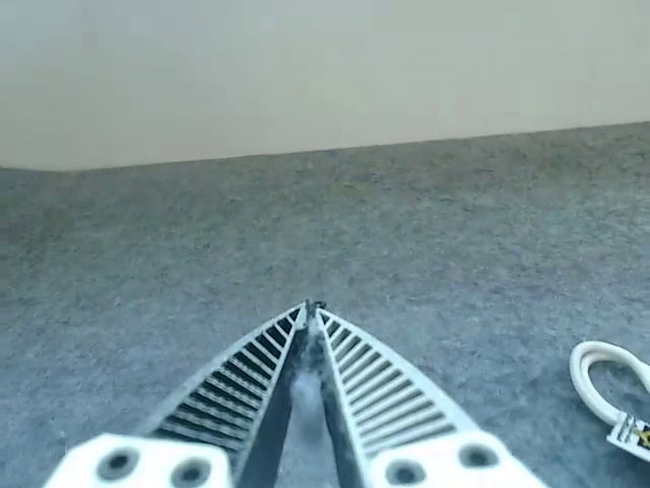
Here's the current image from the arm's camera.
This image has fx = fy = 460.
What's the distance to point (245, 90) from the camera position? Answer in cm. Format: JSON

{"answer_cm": 48.2}

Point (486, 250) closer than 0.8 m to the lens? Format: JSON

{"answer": true}

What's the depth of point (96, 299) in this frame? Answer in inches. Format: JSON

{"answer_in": 14.8}

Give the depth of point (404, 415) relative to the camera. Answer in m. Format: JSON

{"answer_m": 0.088}

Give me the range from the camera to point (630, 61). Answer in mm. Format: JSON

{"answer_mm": 450}

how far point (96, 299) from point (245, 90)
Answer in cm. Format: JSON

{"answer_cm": 25.2}

